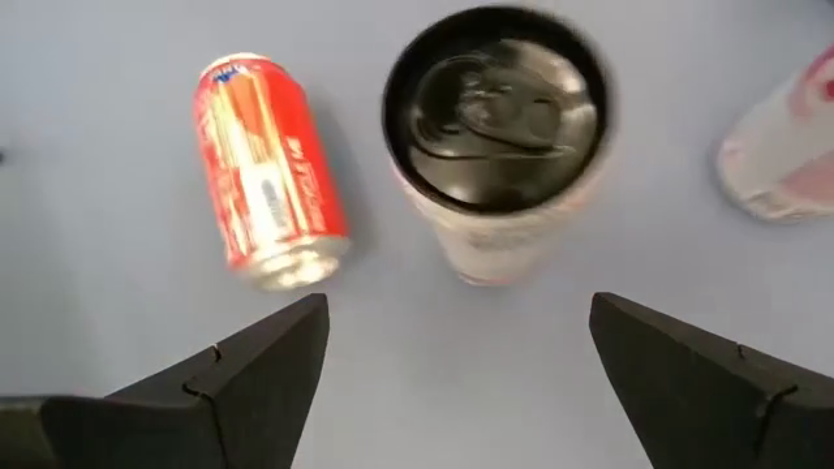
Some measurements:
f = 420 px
[request] In the tool frame, what's the up-or-down component of the offset to the Diet Coke can located at (497, 106) from the tool axis? Roughly is fine. Don't use digits.
[reply] up by five centimetres
[request] How far do I need to slide sideways to line up with the Diet Coke can located at (497, 106)? Roughly is fine. Don't use digits.
[reply] right by one centimetre
[request] Does the red can located at (282, 226) lie closer than 6 centimetres to the tips of the claw? Return a boolean.
[reply] false
[request] Report the depth value at the Diet Coke can located at (497, 106). Roughly is fine. Don't use digits.
[reply] eleven centimetres
